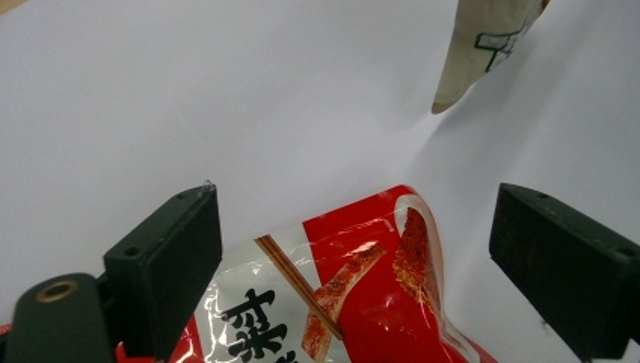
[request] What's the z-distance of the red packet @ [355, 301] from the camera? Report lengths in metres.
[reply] 0.129 m.
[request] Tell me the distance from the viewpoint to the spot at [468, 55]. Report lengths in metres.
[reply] 0.149 m.
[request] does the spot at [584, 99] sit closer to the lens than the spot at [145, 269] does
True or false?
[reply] False.
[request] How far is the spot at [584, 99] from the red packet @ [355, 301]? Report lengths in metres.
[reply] 0.191 m.
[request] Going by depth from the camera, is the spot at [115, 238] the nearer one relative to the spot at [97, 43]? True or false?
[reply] True.
